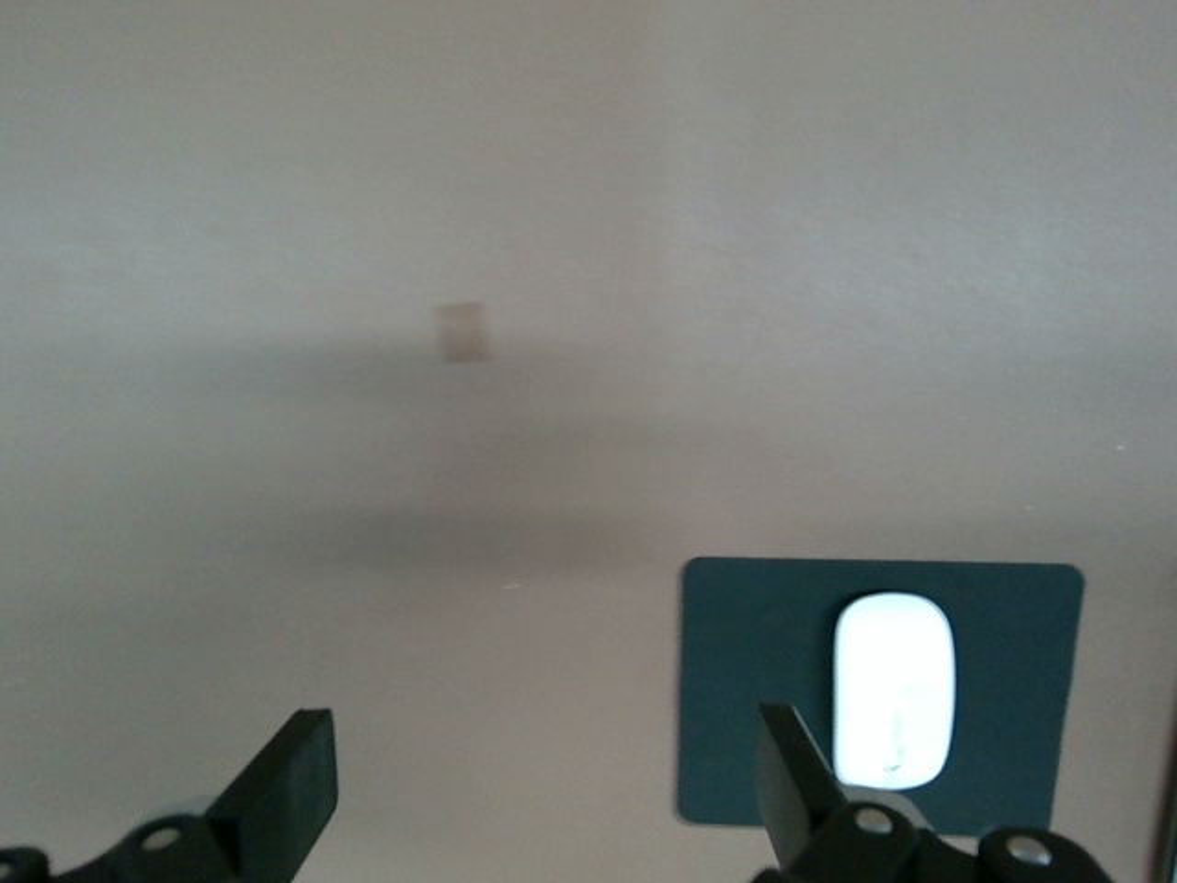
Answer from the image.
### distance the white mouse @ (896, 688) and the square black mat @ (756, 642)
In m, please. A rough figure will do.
0.07 meters

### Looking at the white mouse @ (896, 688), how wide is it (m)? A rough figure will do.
It's about 0.06 meters across.

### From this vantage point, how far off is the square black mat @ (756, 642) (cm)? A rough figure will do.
The depth is 38 centimeters.

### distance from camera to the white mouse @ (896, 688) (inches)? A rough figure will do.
It's about 14 inches away.

